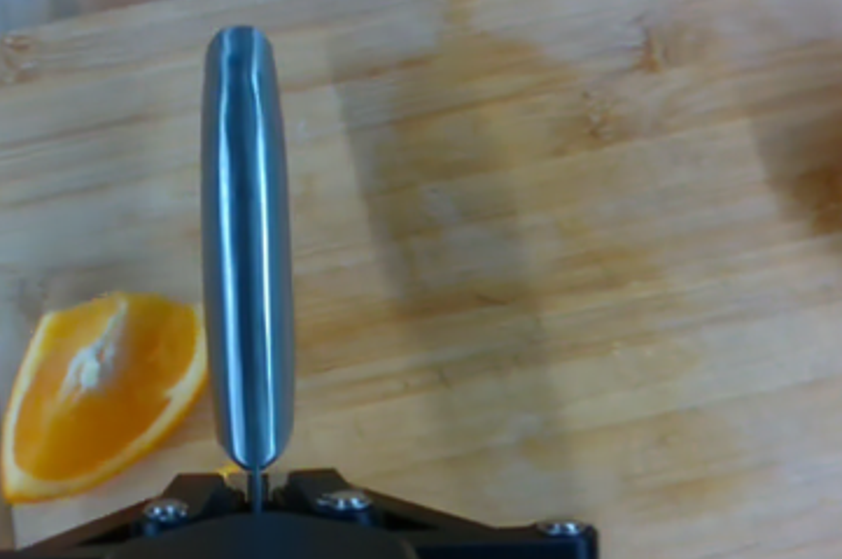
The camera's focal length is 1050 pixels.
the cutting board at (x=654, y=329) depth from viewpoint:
31.6 cm
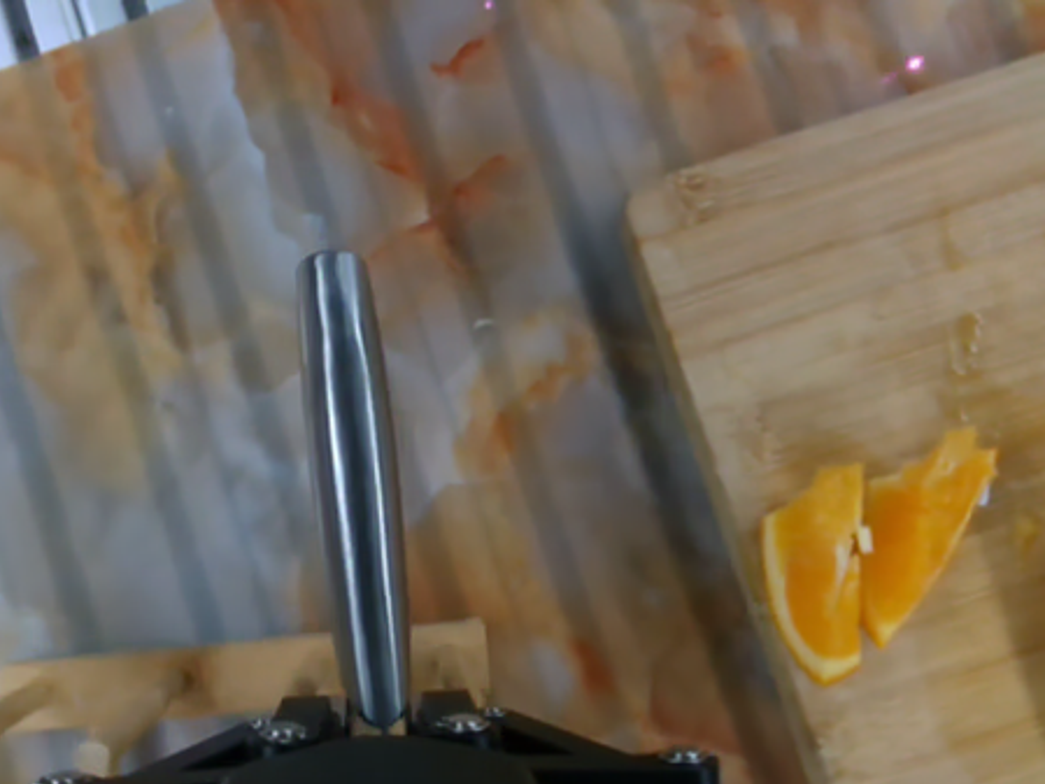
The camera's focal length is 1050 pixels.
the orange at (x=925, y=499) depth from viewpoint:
31.2 cm
